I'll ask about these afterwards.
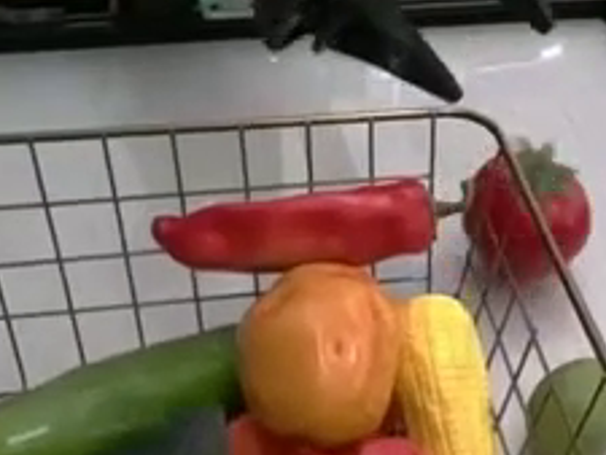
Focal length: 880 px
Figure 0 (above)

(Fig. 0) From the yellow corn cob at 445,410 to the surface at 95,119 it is 35.4 cm.
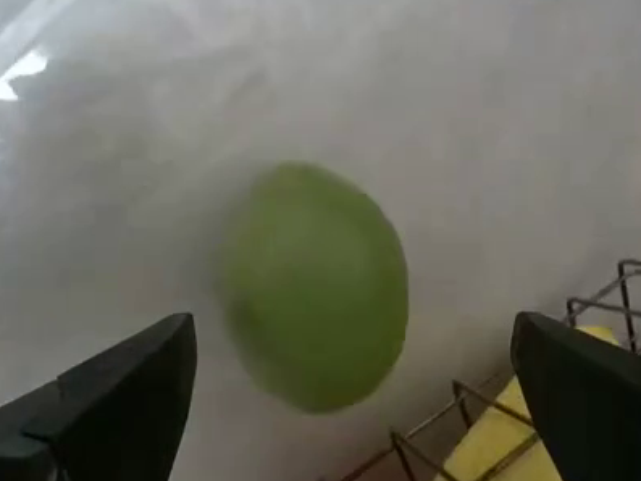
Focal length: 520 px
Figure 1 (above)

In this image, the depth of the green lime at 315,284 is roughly 12.7 cm.
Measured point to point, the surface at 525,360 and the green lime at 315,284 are 5.0 cm apart.
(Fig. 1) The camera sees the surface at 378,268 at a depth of 13.9 cm.
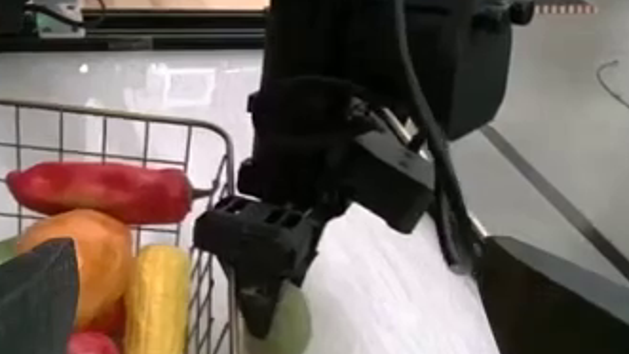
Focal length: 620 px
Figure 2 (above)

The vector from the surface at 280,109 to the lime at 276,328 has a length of 14.6 cm.
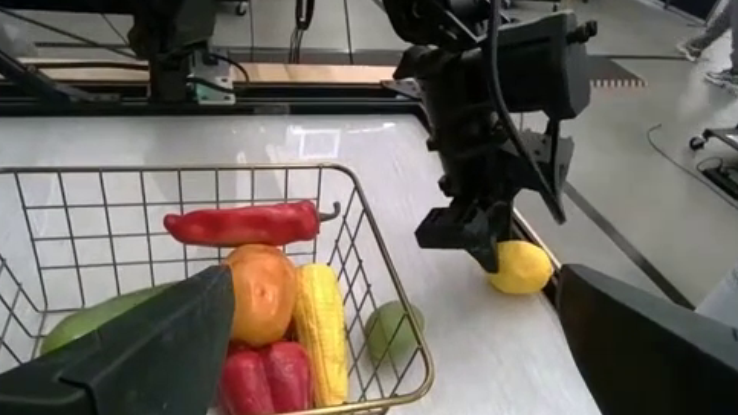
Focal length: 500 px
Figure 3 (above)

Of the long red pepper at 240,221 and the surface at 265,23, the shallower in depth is the long red pepper at 240,221.
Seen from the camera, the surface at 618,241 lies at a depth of 212.2 cm.
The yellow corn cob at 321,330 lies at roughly 37.1 cm from the camera.
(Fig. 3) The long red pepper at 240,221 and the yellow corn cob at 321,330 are 10.3 cm apart.
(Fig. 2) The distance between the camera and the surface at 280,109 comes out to 35.4 cm.
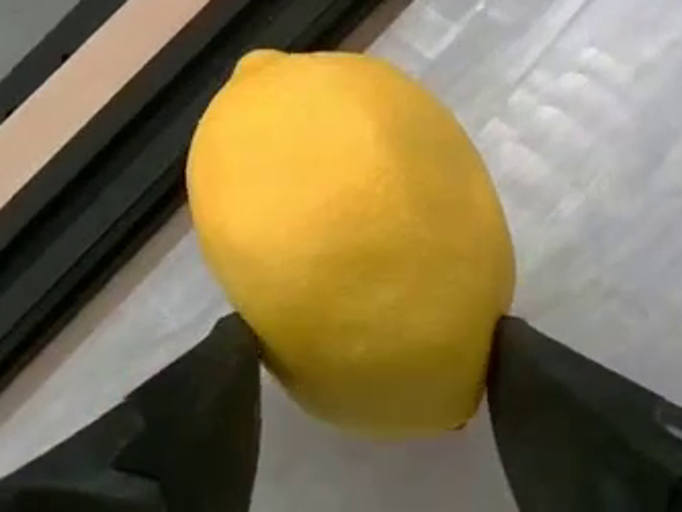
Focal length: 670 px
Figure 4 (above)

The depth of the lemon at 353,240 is 9.2 cm.
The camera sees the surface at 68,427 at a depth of 13.6 cm.
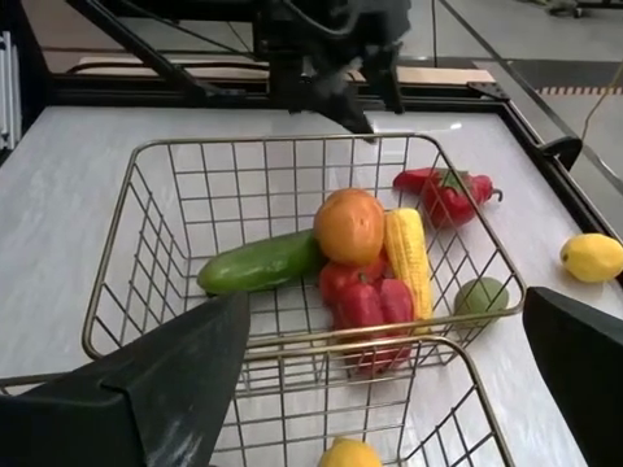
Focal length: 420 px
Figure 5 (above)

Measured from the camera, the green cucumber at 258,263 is 39.4 cm away.
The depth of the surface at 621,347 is 6.9 cm.
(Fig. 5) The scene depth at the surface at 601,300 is 42.0 cm.
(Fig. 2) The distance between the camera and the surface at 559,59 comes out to 319.7 cm.
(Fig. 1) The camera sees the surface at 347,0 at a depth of 13.6 cm.
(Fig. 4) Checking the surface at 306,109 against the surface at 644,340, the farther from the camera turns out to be the surface at 644,340.
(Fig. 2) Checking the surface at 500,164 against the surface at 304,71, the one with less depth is the surface at 304,71.
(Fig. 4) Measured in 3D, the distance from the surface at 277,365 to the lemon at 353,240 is 2.4 cm.
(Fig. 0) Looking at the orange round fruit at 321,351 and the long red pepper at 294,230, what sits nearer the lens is the orange round fruit.
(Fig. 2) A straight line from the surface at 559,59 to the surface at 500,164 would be 112.5 cm long.
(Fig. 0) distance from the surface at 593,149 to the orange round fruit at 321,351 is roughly 33.3 cm
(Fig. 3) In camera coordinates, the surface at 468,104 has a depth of 41.3 cm.
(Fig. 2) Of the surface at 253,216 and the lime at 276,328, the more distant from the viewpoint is the lime at 276,328.
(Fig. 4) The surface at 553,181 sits 14.1 cm from the camera.
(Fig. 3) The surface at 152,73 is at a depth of 64.5 cm.
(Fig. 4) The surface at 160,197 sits 13.8 cm from the camera.
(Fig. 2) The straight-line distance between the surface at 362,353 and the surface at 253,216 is 17.2 cm.
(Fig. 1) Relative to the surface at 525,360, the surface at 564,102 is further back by 7.1 cm.
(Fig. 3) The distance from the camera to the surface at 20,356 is 36.4 cm.
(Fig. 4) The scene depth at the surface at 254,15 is 14.2 cm.
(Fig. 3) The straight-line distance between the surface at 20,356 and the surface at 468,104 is 40.1 cm.
